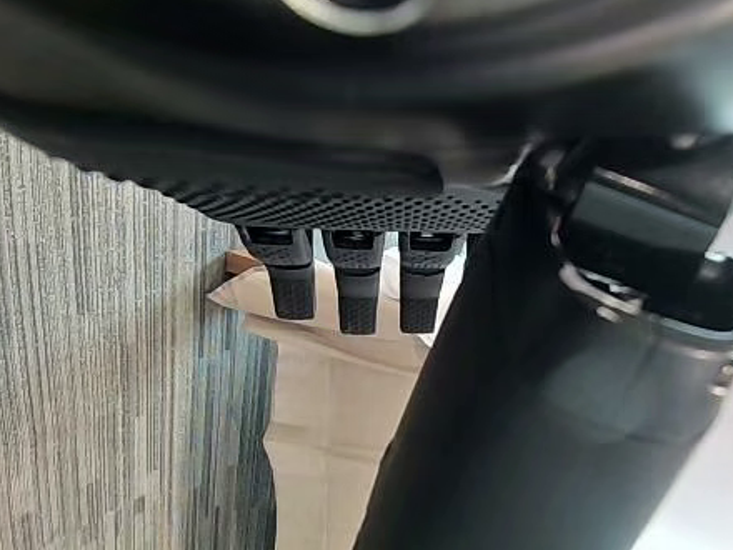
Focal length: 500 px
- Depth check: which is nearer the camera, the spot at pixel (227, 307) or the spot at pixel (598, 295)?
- the spot at pixel (598, 295)
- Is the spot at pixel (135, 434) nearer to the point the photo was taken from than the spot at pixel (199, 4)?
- no
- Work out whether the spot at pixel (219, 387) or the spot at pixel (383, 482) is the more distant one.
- The spot at pixel (219, 387) sits farther back.
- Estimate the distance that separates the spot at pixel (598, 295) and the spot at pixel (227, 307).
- roughly 105.4 cm
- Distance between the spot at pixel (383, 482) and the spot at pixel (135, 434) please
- Close to 101.7 cm.
